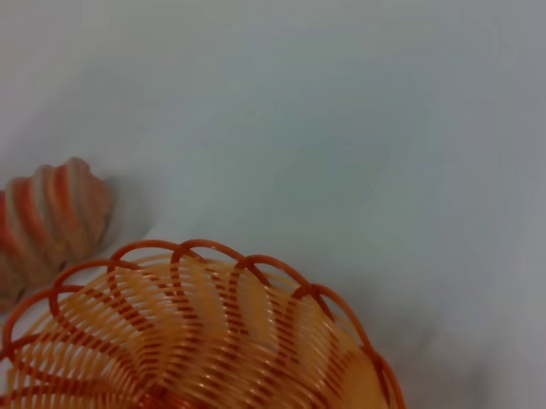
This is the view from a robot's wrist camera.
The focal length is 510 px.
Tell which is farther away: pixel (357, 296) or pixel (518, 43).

Pixel (518, 43).

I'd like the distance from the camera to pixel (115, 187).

13 in.

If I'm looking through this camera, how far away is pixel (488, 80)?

11 in.

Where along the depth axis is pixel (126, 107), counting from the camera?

14 in.

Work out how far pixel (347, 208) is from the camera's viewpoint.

10 in.

